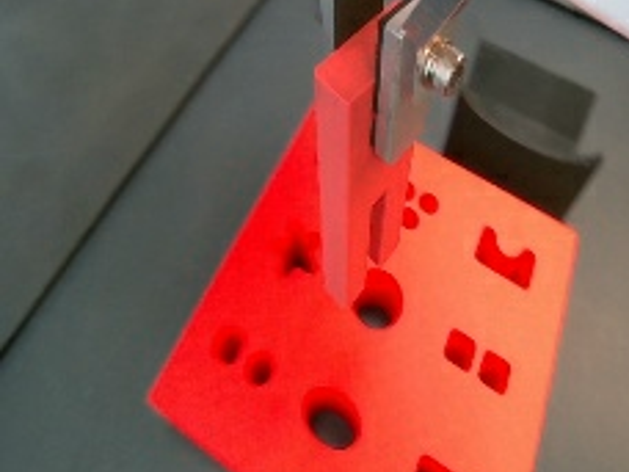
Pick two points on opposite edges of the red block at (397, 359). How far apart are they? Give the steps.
Real span ≈ 22.5 cm
Edges: (225, 263), (538, 438)
Span in the image = √((538 − 225)² + (438 − 263)²) = 359 px
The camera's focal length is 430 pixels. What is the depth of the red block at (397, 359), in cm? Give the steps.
Depth = focal length × real span / span in the image = 430 × 22.5 / 359 = 26.9 cm
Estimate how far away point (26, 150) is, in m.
0.334
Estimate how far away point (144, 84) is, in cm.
40.3
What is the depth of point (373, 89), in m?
0.132
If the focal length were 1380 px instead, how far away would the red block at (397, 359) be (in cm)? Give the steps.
Depth = focal length × real span / span in the image = 1380 × 22.5 / 359 = 86.5 cm
